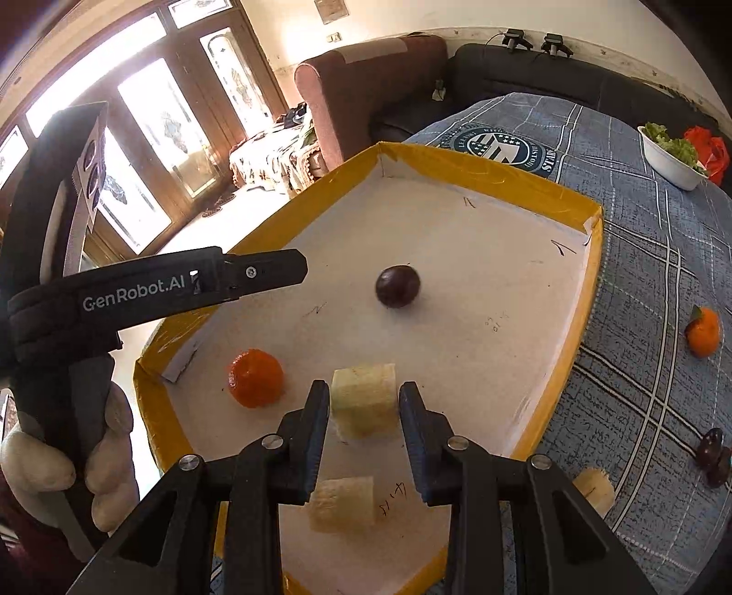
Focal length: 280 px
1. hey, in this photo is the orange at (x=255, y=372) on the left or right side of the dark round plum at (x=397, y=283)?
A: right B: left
B
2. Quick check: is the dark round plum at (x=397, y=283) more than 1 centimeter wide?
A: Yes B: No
A
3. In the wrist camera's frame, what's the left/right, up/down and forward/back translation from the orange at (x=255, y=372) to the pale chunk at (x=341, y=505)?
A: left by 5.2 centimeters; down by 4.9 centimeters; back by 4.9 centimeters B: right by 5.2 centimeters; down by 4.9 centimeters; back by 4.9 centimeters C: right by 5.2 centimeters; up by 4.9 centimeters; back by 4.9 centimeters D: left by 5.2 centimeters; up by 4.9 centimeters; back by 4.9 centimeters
B
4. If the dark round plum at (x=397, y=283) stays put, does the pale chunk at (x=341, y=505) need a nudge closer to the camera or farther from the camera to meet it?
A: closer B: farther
B
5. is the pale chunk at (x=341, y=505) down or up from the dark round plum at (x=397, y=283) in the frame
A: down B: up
A
